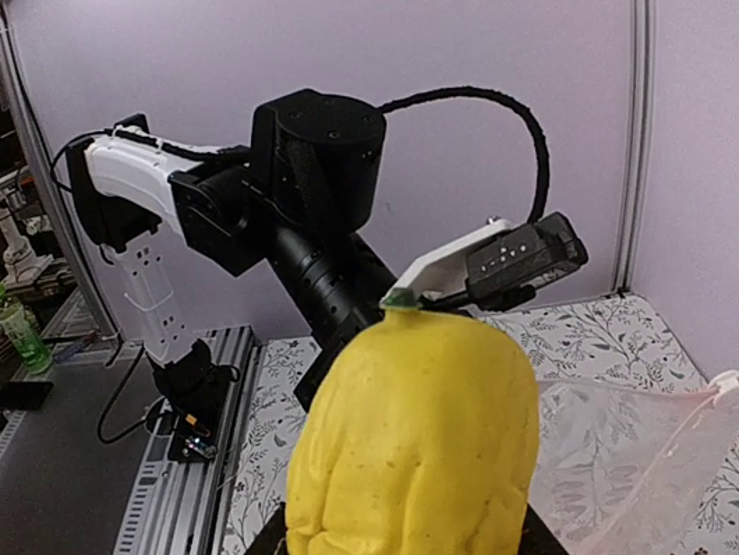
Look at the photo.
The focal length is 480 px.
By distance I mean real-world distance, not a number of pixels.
> Determine the distance from the point at (356, 455) to the point at (710, 221). Tell me briefly.
Best guess: 69.3 cm.
> How far is the point at (116, 208) located from the point at (53, 193)? Tell me briefly.
Looks like 40.4 cm.
> nearer the camera? the point at (710, 221) or the point at (356, 455)
Tell me briefly.
The nearer one is the point at (356, 455).
